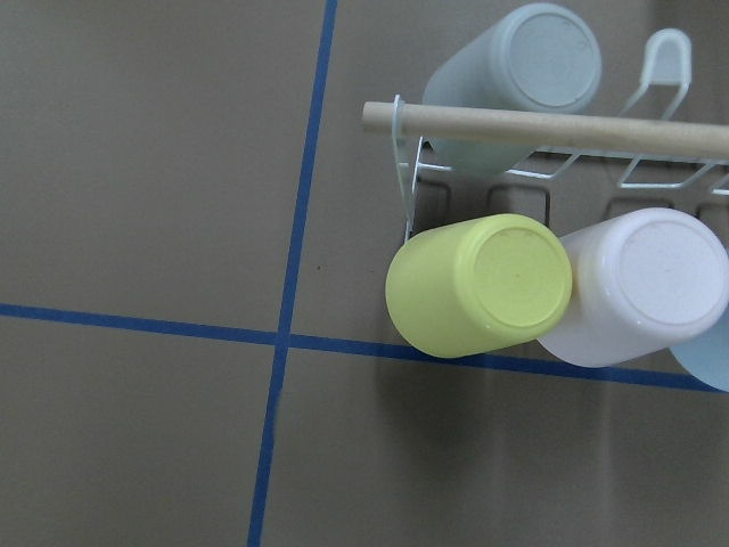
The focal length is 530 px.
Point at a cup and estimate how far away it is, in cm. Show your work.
Position in the image: (480, 285)
Endpoints: (463, 223), (493, 349)
Size in pixels = √((493 - 463)² + (349 - 223)²) = 130 px
Real size ≈ 5.9 cm
Depth = focal length · real size / size in pixels = 530 · 5.9 / 130 = 24.1 cm
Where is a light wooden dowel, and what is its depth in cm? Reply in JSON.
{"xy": [679, 139], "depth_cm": 21.1}
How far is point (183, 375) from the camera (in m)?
0.40
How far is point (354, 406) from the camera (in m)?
0.38
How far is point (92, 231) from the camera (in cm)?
43.7
